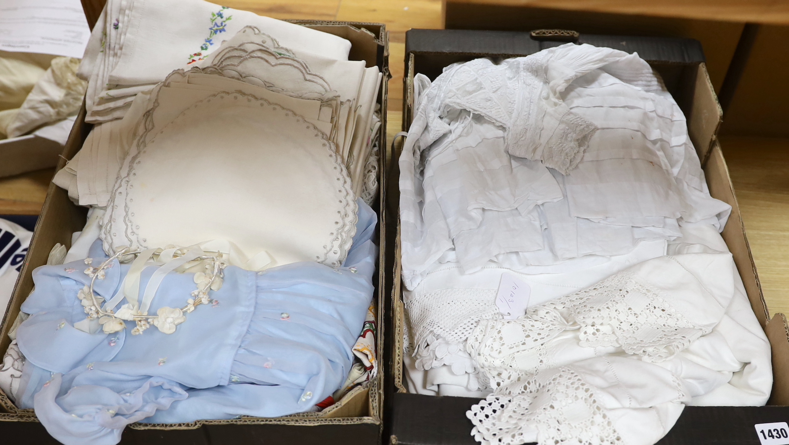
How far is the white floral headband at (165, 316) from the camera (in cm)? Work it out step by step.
Opposite edges: (78, 292), (221, 288)
True size ≈ 19.4 cm
Size in the image = √((221 − 78)² + (292 − 288)²) = 143 px
Focal length ≈ 570 px
Distance from the camera = focal length × true size / size in the image = 570 × 19.4 / 143 = 77.3 cm
